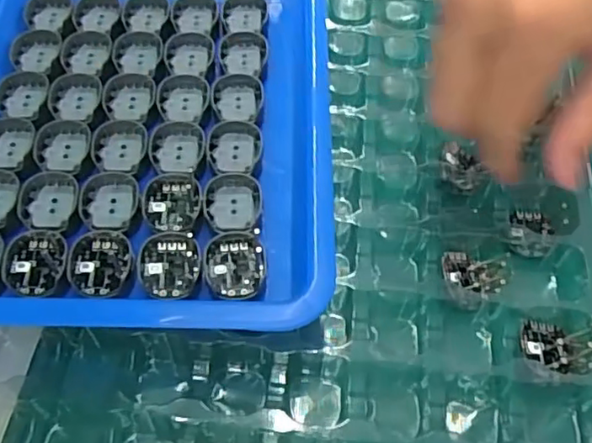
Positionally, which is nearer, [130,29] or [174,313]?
[174,313]

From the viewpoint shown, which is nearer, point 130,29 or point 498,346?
point 498,346

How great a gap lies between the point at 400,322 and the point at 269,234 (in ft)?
0.23

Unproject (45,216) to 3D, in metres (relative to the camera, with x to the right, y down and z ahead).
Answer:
(-0.108, -0.002, 0.253)

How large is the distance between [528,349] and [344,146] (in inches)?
5.32

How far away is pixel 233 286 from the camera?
0.779ft

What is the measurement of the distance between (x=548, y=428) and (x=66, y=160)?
23.7 centimetres

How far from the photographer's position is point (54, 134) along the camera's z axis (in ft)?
0.90

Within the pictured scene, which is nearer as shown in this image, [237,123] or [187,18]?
[237,123]

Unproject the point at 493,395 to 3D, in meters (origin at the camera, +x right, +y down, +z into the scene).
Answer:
(0.082, 0.073, 0.253)

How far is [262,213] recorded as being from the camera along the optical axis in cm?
25.8

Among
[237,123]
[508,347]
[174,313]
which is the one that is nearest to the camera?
[174,313]

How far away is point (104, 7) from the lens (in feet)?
1.04

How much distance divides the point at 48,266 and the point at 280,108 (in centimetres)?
12.9

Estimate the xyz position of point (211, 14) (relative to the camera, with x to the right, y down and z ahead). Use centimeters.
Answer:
(-4.5, -11.2, 31.6)

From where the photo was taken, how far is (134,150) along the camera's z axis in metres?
0.27

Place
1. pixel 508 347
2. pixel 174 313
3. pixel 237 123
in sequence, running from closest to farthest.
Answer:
pixel 174 313 → pixel 508 347 → pixel 237 123

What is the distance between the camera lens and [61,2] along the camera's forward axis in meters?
0.32

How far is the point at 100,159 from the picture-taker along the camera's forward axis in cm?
26.9

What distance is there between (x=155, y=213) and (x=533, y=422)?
0.18 metres

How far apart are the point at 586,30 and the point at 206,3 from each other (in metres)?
0.20

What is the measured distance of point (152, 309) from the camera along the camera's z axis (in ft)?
0.72

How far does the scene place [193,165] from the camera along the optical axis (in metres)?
0.27
